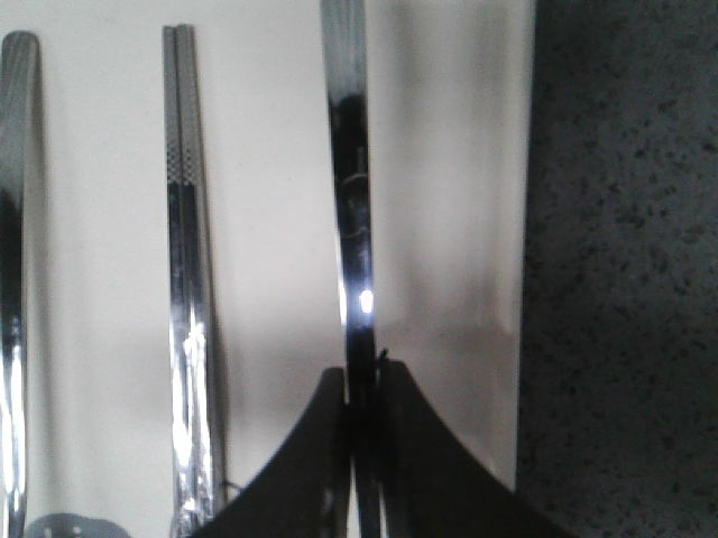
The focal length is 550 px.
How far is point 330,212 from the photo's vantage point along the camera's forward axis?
0.463ft

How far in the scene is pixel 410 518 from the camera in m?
0.065

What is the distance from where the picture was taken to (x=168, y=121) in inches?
5.67

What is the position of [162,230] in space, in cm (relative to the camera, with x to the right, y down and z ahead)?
(-5.1, -0.7, 14.6)

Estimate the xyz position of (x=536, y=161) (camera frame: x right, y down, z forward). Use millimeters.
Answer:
(45, -23, 137)

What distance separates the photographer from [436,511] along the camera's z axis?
0.065m

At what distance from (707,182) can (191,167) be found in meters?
0.127

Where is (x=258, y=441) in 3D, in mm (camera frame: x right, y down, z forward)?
(-25, 48, 145)

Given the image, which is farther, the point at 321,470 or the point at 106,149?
the point at 106,149

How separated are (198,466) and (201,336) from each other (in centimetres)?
3.5

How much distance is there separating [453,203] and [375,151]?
24 millimetres

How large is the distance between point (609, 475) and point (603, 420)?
0.54 inches

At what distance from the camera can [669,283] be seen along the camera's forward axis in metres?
0.134

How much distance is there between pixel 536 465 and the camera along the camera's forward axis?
139mm

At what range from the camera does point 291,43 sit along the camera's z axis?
0.461ft

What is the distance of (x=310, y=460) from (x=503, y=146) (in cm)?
8.8

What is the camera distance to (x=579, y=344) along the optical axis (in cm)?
13.7

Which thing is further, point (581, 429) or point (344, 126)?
point (581, 429)

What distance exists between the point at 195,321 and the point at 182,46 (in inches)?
2.79

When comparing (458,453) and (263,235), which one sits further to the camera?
(263,235)

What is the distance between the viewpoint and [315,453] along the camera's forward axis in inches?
3.17
